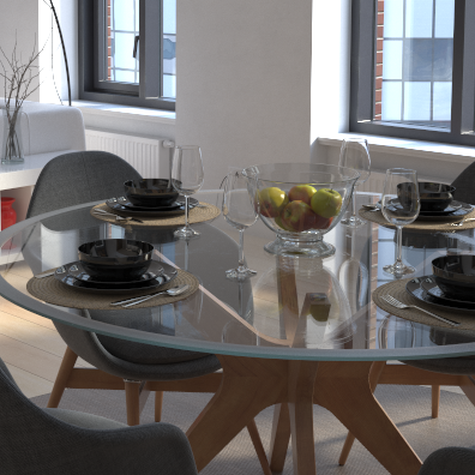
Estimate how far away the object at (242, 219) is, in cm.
229.1
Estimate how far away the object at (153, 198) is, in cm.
294.3
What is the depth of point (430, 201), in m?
2.86
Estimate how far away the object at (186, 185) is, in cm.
266.1
